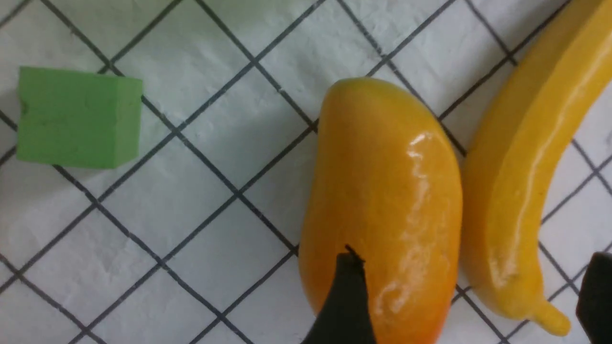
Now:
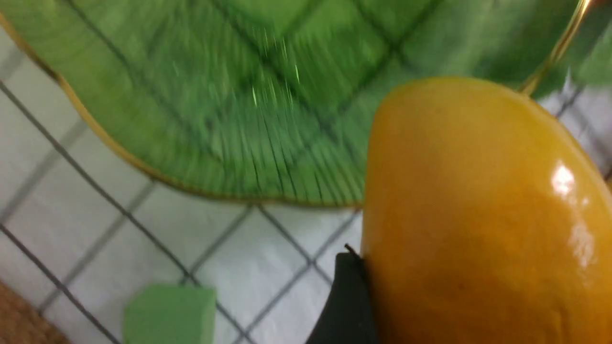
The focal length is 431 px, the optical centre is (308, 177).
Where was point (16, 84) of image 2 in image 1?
out of view
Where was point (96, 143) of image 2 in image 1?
out of view
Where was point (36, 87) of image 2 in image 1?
out of view
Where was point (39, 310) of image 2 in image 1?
out of view
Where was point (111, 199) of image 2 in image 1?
out of view
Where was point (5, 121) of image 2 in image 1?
out of view
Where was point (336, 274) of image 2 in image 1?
on the gripper
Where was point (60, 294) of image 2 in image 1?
out of view
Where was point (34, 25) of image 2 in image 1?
out of view
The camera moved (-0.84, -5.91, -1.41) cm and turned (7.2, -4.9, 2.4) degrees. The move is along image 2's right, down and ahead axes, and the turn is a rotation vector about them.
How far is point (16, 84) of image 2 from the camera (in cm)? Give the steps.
Match in image 1: out of view, so can't triangulate
Depth by eye ≈ 19.1 cm
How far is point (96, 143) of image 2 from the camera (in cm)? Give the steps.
Match in image 1: out of view, so can't triangulate
Depth by eye ≈ 20.5 cm
